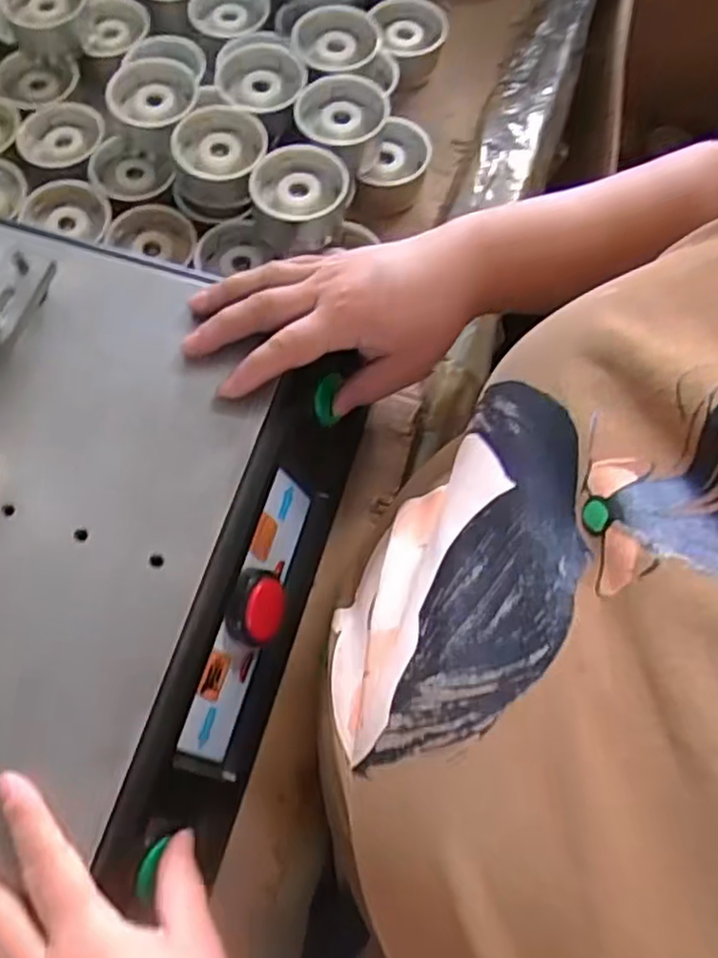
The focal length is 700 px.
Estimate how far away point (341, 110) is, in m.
0.49
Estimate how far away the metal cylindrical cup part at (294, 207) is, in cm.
50.6
